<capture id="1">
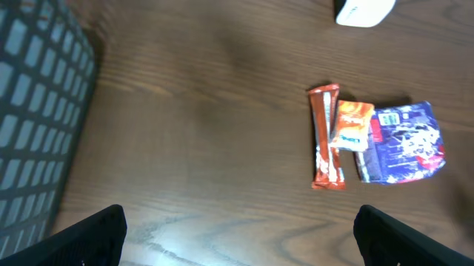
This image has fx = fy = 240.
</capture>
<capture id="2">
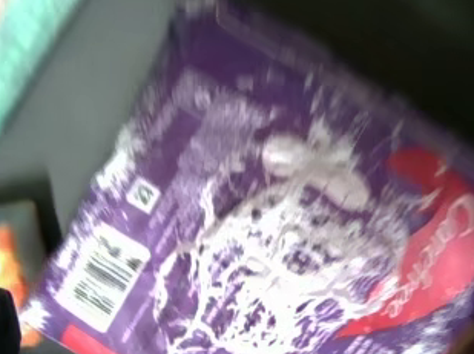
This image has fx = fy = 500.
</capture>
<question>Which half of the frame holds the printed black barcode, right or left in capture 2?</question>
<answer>Left</answer>
